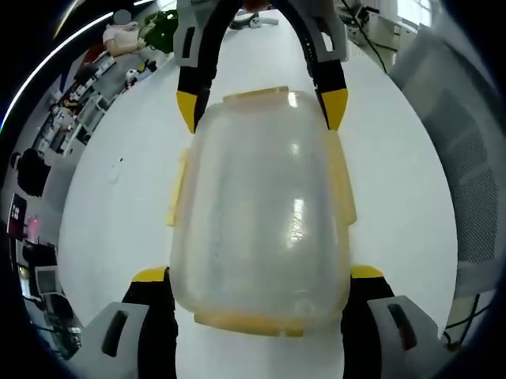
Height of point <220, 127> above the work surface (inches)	1.7
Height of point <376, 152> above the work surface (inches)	0.0
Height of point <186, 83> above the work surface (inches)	4.3
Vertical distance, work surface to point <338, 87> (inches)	3.6
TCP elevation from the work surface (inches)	1.2
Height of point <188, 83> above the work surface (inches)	4.3
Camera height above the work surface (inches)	6.3
